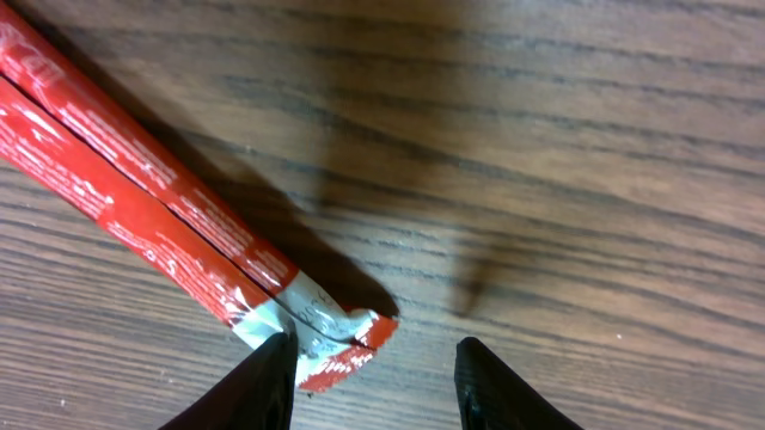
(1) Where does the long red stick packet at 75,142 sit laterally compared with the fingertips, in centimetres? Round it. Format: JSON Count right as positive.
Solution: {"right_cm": -6}
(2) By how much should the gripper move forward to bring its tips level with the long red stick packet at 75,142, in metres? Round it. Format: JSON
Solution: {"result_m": 0.01}
